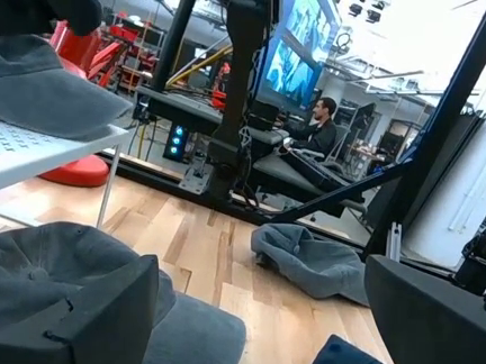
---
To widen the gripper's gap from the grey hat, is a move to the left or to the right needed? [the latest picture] right
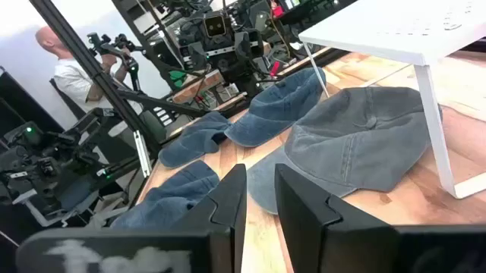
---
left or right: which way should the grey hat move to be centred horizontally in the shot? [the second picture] left
